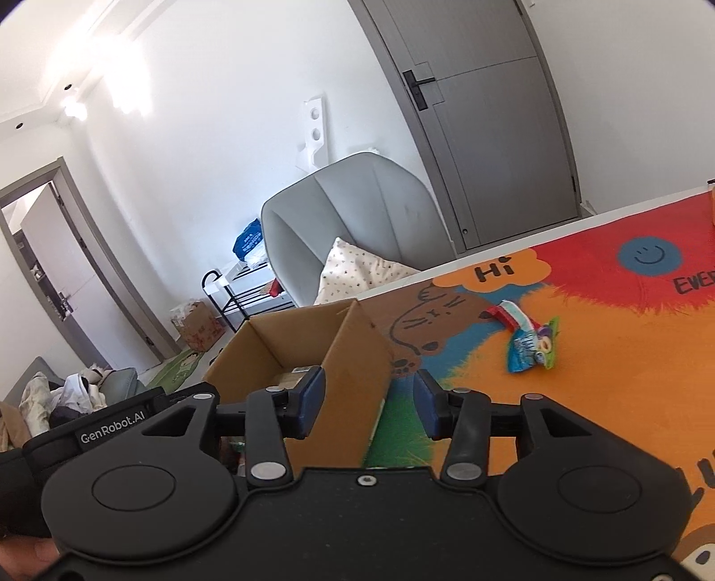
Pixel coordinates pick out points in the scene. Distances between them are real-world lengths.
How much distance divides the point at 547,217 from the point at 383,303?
5.629 feet

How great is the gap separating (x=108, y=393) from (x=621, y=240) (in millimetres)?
1856

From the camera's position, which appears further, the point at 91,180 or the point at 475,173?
the point at 91,180

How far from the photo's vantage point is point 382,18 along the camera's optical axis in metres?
1.27

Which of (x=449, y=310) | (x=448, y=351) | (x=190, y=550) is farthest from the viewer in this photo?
(x=449, y=310)

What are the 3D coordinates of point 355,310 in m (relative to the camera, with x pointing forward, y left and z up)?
(0.286, 0.010, -0.013)

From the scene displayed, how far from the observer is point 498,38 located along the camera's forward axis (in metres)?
1.24

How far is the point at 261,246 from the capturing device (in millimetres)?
1968

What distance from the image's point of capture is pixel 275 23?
51.65 inches

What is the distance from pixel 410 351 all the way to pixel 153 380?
279.1cm

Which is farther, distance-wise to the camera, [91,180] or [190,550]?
[91,180]

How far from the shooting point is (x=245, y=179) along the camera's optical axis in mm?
1849

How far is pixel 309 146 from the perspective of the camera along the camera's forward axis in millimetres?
1636

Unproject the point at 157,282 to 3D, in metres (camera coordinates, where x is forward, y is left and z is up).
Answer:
(2.373, 1.747, 0.105)

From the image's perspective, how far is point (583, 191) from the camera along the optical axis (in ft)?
5.13

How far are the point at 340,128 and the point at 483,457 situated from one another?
72.43 inches

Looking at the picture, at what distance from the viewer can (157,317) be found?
2.39 metres
